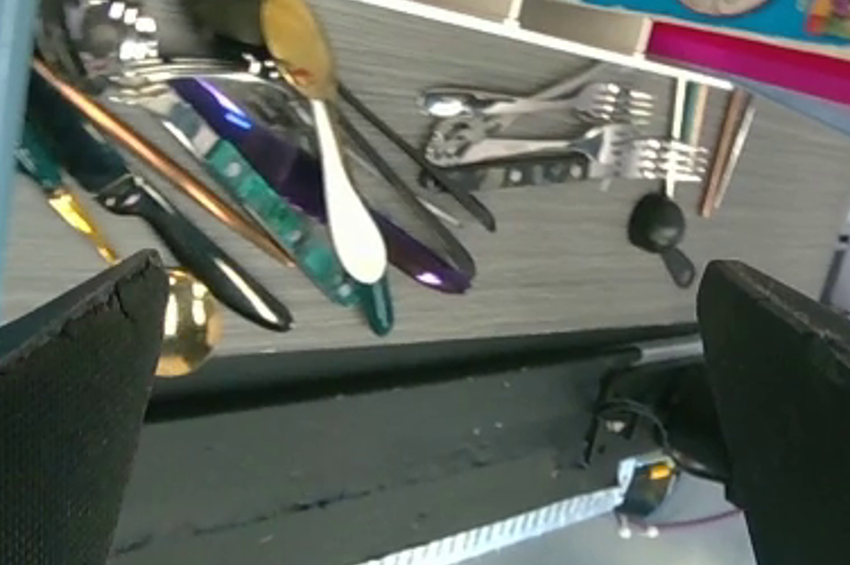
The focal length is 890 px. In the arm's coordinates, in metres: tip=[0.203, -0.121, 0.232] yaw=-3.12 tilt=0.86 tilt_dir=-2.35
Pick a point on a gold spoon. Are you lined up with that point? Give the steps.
Gold spoon: pixel (295, 39)
Spot straight below the gripper: (47, 66)
Offset right in the image ≈ 0.091 m
Offset up in the image ≈ 0.000 m
Image right, in the arm's axes = (cos(yaw), sin(yaw)) = (cos(-3.12), sin(-3.12)) = (-1.000, -0.022)
Image up, in the arm's axes = (-sin(yaw), cos(yaw)) = (0.022, -1.000)
Move = offset right * image right + offset up * image up = 0.091 * (-1.000, -0.022) + 0.000 * (0.022, -1.000) = (-0.091, -0.002) m
New position = tip + move = (0.203, -0.121) + (-0.091, -0.002) = (0.112, -0.123) m
Length of the move = sqrt((-0.091)^2 + (-0.002)^2) = 0.091 m
Lined up (within 0.02 m)? 0.091 >= 0.02, so no
